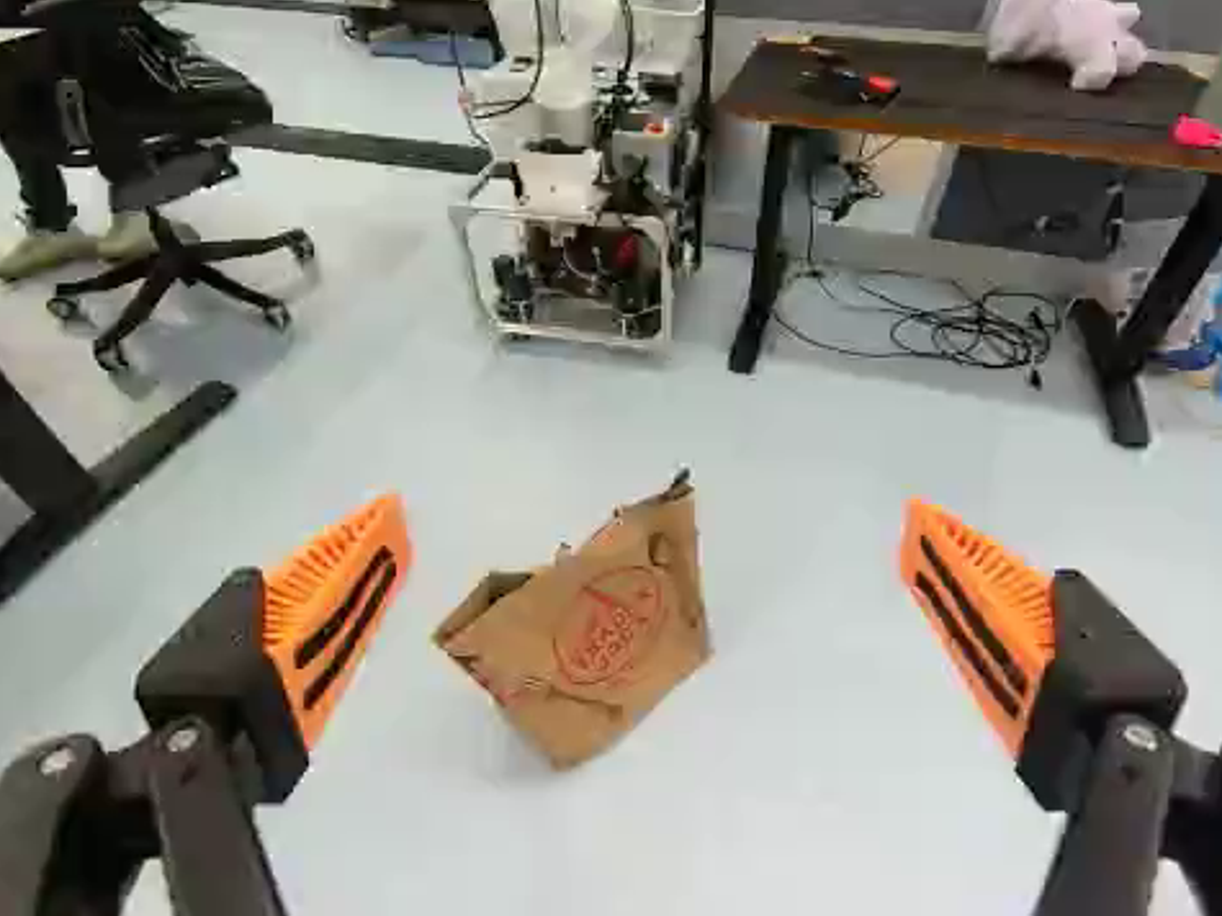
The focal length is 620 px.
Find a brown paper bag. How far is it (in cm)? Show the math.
Location: (611, 647)
Edge pixels: (500, 707), (696, 529)
Span in the image = sqrt((696 - 500)**2 + (707 - 529)**2) = 265 px
True span ~ 33.4 cm
Distance = focal length * true span / span in the image = 620 * 33.4 / 265 = 78.1 cm
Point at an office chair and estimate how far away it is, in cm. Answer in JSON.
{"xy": [173, 181], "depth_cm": 136.1}
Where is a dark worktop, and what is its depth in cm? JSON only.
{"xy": [984, 106], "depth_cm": 115.4}
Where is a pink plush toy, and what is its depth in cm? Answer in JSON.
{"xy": [1061, 29], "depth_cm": 122.4}
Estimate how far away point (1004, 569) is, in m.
0.141
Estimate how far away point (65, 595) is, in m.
1.060
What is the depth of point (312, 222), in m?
2.110
